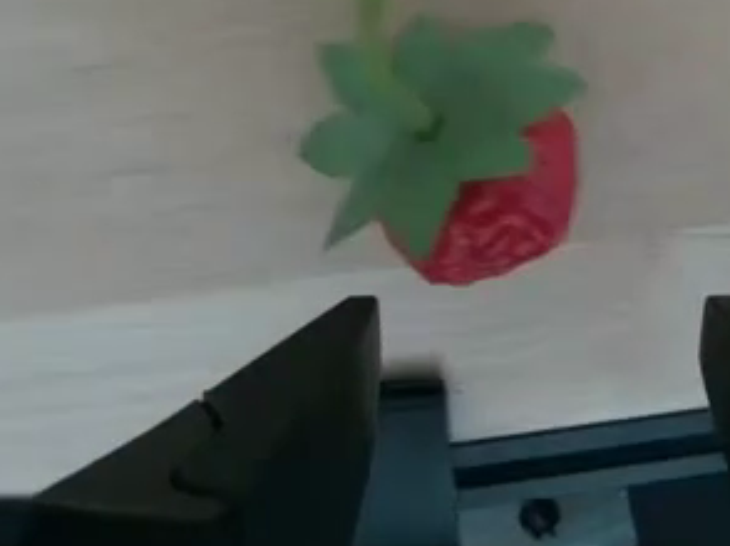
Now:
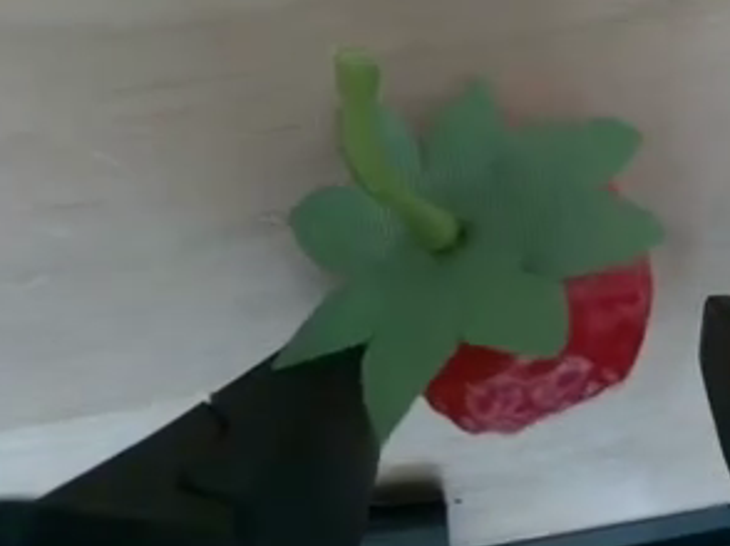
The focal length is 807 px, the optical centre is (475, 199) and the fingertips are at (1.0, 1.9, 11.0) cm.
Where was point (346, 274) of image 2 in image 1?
[354, 175]
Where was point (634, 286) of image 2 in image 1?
[559, 143]
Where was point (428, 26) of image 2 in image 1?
out of view
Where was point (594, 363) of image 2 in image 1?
[531, 220]
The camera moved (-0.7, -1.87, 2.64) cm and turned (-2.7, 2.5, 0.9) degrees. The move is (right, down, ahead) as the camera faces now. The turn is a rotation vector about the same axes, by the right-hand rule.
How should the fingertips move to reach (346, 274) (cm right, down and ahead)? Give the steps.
Same point in image 1: (354, 175)
Lens distortion: small
Without the rotation = (354, 175) rotated by (2.7, -2.5, -0.9) degrees = (317, 139)
Parallax in y = 139 - 274 = -135 px
Pixels from centre = 139 - 199 = -60 px
Depth = (focal length * move down - pixels from centre * move ahead) / parallax = (807 * (-1.87) - (-60) * 2.64) / (-135) = (-1509.09 - (-158.4)) / (-135) = -1350.69 / (-135) = 10.0 cm
Right of the camera = (x - centre x) * depth / focal length = (346 - 475) * 10.0 / 807 = -1.6 cm
Down from the camera = (y - centre y) * depth / focal length = (274 - 199) * 10.0 / 807 = 0.9 cm
From the fingertips = (right, down, depth) - fingertips = (-1.6, 0.9, 10.0) - (1.0, 1.9, 11.0) = (-2.6, -1.0, -1.0) cm
Between the fingers? maybe
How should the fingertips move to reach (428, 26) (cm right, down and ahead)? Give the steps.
Same point in image 1: out of view, so can't triangulate
Depth: about 9.0 cm
Right of the camera = (x - centre x) * depth / focal length = (428 - 475) * 9.0 / 807 = -0.5 cm
Down from the camera = (y - centre y) * depth / focal length = (26 - 199) * 9.0 / 807 = -1.9 cm
From the fingertips = (right, down, depth) - fingertips = (-0.5, -1.9, 9.0) - (1.0, 1.9, 11.0) = (-1.5, -3.8, -2.0) cm
Between the fingers? no
